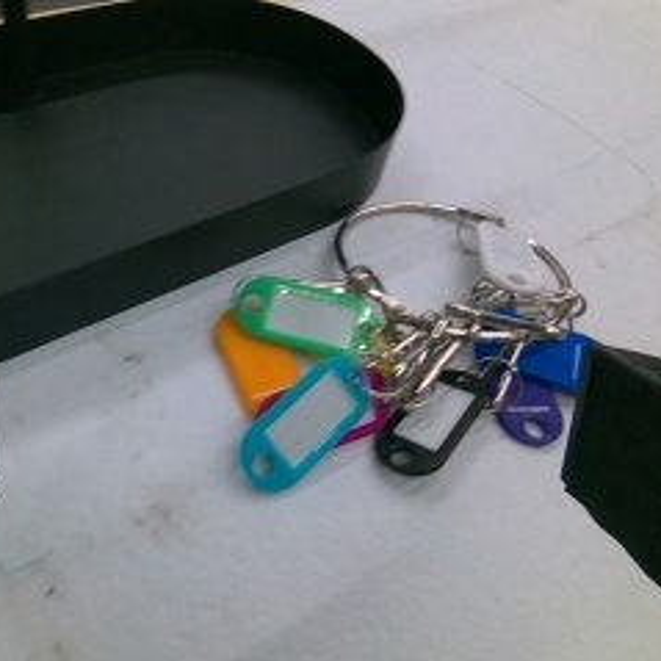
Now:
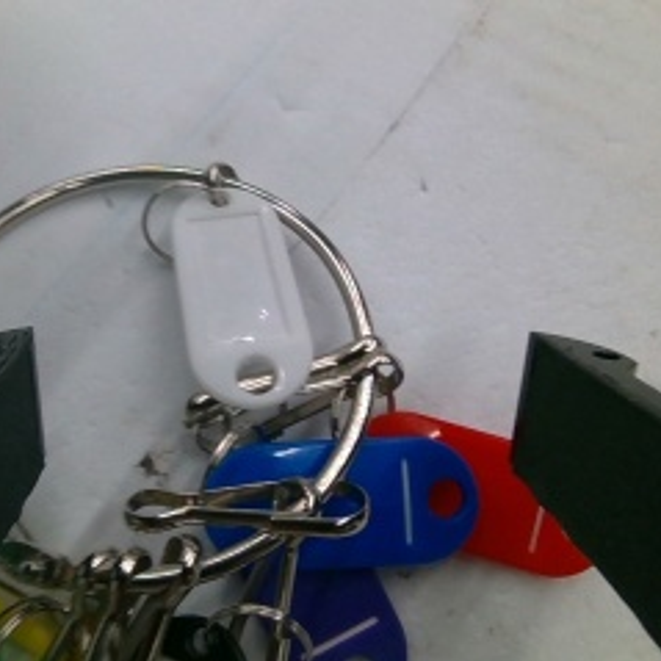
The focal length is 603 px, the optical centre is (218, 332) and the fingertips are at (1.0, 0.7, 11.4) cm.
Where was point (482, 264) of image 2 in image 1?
[630, 304]
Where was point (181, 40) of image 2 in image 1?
[482, 172]
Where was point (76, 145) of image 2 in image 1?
[422, 193]
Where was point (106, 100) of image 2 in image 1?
[440, 182]
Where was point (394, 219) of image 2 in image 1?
[584, 272]
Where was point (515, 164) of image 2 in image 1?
[656, 274]
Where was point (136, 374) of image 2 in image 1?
[440, 284]
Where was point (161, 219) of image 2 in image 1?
[465, 232]
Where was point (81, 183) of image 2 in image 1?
[424, 207]
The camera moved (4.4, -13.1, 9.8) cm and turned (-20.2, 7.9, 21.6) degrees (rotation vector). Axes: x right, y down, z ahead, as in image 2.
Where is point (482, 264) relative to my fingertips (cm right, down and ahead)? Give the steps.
In image 1: (630, 304)
Lens distortion: small
Corrected for the turn = (630, 304) rotated by (20.2, -7.9, -21.6) degrees = (481, -53)
Shift in y = -53 - 264 = -317 px
Pixels from centre = -53 - 332 = -385 px
Depth = (focal length * move down - pixels from centre * move ahead) / shift = (603 * (-13.1) - (-385) * 9.8) / (-317) = (-7899.3 - (-3773)) / (-317) = -4126.3 / (-317) = 13.0 cm
Right of the camera = (x - centre x) * depth / focal length = (482 - 218) * 13.0 / 603 = 5.7 cm
Down from the camera = (y - centre y) * depth / focal length = (264 - 332) * 13.0 / 603 = -1.5 cm
From the fingertips = (right, down, depth) - fingertips = (5.7, -1.5, 13.0) - (1.0, 0.7, 11.4) = (4.7, -2.2, 1.6) cm
Would the fingertips close on that exact spot? no
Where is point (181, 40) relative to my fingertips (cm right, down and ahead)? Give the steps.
In image 1: (482, 172)
Lens distortion: small
Corrected for the turn = (482, 172) rotated by (20.2, -7.9, -21.6) degrees = (300, -163)
Shift in y = -163 - 40 = -203 px
Pixels from centre = -163 - 332 = -495 px
Depth = (focal length * move down - pixels from centre * move ahead) / shift = (603 * (-13.1) - (-495) * 9.8) / (-203) = (-7899.3 - (-4851)) / (-203) = -3048.3 / (-203) = 15.0 cm
Right of the camera = (x - centre x) * depth / focal length = (181 - 218) * 15.0 / 603 = -0.9 cm
Down from the camera = (y - centre y) * depth / focal length = (40 - 332) * 15.0 / 603 = -7.3 cm
From the fingertips = (right, down, depth) - fingertips = (-0.9, -7.3, 15.0) - (1.0, 0.7, 11.4) = (-1.9, -8.0, 3.6) cm
Would the fingertips close on that exact spot? no
